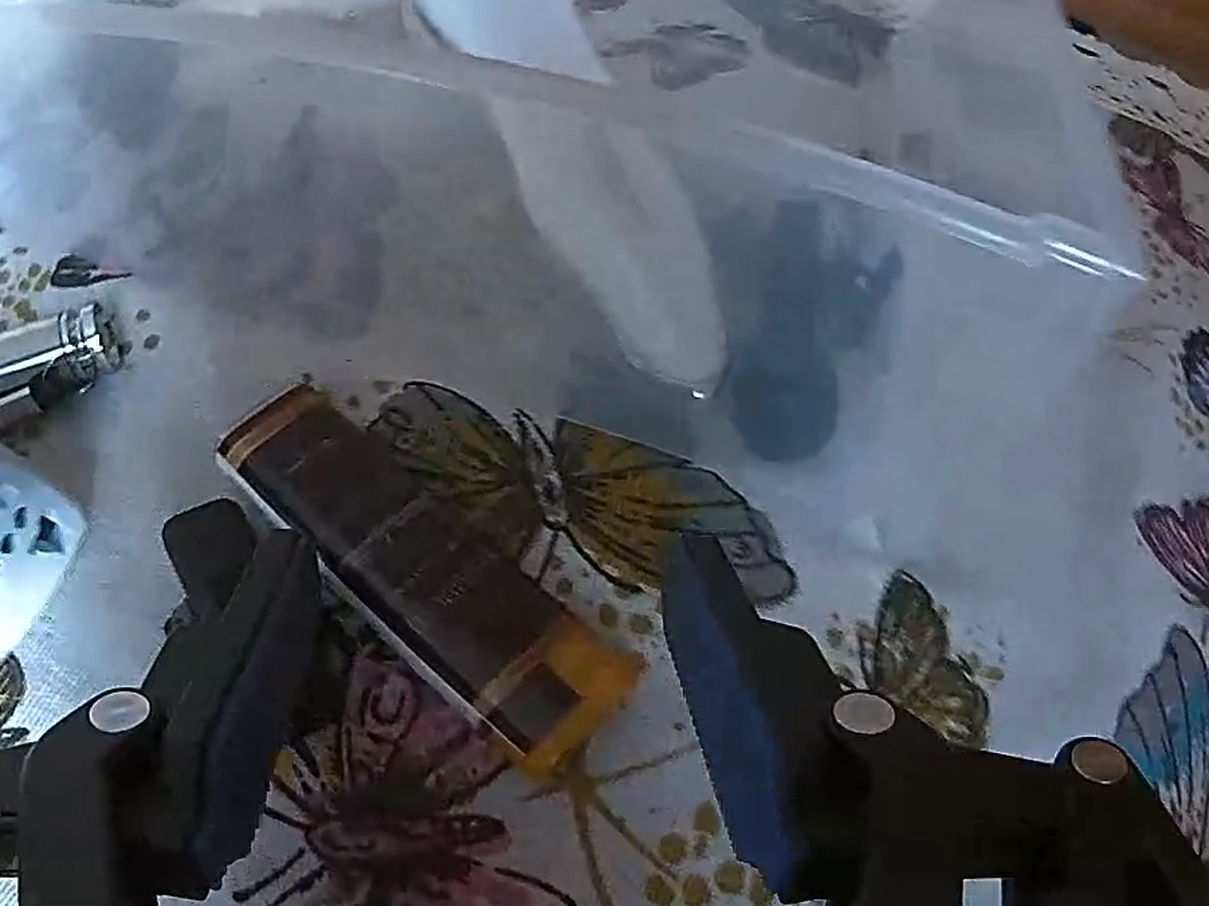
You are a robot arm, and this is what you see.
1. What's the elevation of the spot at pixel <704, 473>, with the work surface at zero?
0.0 inches
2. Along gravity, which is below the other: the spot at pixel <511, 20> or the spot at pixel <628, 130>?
the spot at pixel <511, 20>
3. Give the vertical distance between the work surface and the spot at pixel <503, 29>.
1.2 inches
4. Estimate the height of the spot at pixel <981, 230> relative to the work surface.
2.7 inches
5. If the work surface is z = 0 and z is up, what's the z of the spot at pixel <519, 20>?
1.3 inches
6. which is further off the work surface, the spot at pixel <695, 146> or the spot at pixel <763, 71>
the spot at pixel <695, 146>
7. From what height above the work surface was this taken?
5.0 inches
